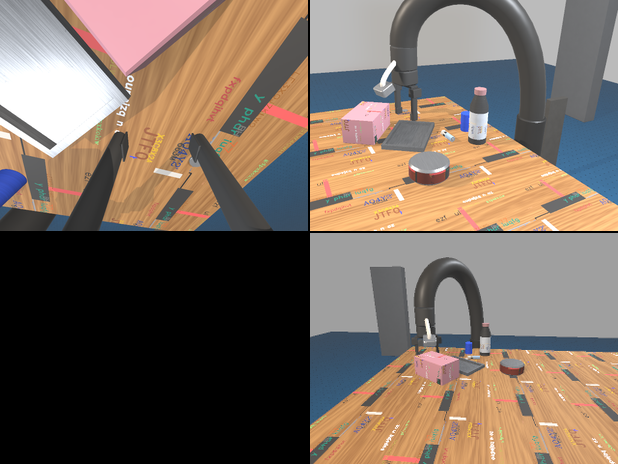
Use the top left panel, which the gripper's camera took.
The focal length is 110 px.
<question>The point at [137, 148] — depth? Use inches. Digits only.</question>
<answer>4.8</answer>
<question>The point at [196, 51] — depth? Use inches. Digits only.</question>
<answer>3.2</answer>
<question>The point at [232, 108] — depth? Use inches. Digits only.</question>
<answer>4.0</answer>
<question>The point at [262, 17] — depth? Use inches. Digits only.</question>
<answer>2.9</answer>
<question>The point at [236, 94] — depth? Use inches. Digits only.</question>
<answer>3.7</answer>
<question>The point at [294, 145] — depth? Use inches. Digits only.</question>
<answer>49.2</answer>
